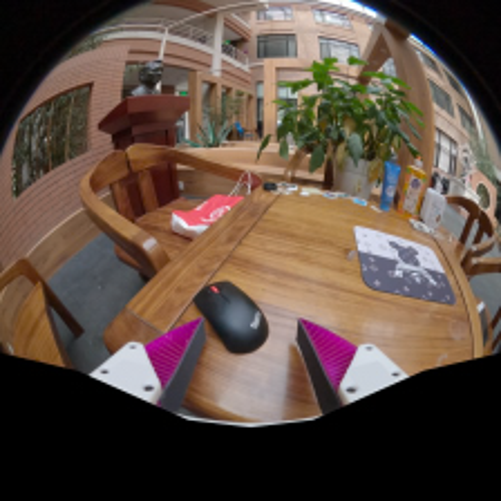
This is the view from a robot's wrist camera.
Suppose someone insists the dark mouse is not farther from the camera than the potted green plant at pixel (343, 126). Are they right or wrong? Right
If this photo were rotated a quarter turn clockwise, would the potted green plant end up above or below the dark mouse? Below
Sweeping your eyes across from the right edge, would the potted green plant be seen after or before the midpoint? Before
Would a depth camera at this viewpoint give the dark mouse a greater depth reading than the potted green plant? No
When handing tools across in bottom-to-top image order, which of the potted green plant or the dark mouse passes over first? The dark mouse
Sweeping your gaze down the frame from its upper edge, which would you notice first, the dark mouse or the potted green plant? The potted green plant
